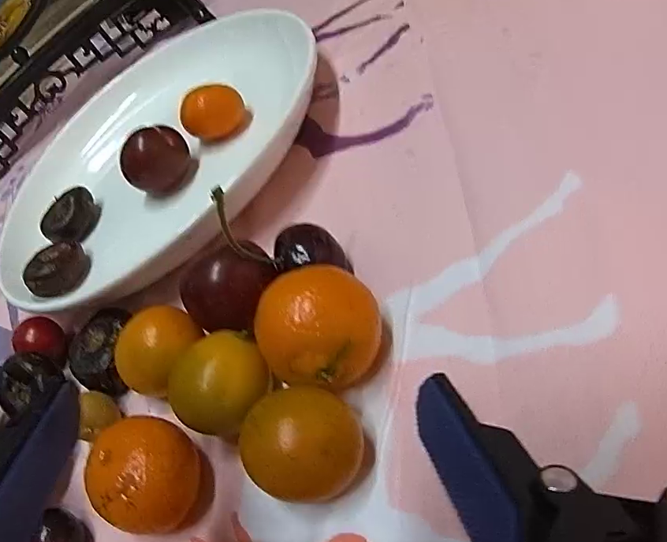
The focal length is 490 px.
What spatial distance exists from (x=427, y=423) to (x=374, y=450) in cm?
4.0

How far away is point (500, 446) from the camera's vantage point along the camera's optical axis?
87mm

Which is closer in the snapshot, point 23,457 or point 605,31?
point 23,457

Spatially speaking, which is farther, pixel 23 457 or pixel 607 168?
pixel 607 168

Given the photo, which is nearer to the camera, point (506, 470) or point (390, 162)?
point (506, 470)

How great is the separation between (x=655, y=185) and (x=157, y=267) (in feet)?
0.670

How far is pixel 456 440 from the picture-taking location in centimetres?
9.5

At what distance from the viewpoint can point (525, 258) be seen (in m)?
0.157

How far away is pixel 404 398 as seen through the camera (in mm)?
151

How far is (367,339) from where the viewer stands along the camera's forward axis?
5.76 inches

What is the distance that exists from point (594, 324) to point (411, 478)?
0.071 metres

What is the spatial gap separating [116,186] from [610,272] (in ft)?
0.979

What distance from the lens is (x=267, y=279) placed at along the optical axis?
0.579 ft

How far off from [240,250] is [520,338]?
10.3 centimetres

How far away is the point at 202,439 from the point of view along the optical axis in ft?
0.571

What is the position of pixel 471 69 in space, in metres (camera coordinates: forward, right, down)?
(0.222, 0.072, -0.099)

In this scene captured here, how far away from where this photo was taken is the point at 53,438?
8.6cm

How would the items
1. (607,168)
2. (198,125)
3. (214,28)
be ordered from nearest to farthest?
(607,168)
(198,125)
(214,28)

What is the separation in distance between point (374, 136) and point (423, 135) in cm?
2.7

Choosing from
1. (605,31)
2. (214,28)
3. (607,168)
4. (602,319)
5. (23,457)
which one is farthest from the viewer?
(214,28)

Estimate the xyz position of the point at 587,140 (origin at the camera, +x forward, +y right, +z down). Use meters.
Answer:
(0.168, 0.102, -0.049)

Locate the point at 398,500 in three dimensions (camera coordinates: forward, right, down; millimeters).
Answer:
(132, 21, 68)

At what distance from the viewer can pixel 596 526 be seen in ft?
0.212
